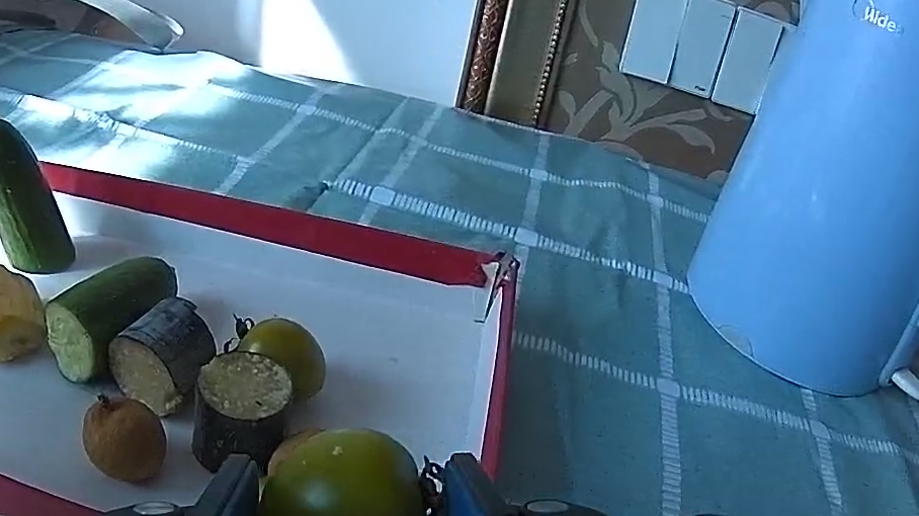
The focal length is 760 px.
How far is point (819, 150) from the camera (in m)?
0.336
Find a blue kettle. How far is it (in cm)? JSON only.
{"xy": [825, 259], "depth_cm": 34.2}
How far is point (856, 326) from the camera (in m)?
0.342
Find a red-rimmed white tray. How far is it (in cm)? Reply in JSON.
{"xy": [409, 318], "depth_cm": 35.3}
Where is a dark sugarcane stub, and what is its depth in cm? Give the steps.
Position in the image: (241, 396)
Endpoints: (195, 410), (286, 415)
Span in pixels = √((286 - 195)² + (415 - 410)²) = 91 px
Real span ≈ 3.1 cm
Distance from the camera = focal length · real span / span in pixels = 760 · 3.1 / 91 = 25.9 cm
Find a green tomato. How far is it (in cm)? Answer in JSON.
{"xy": [342, 505], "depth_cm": 13.0}
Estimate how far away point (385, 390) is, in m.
0.314
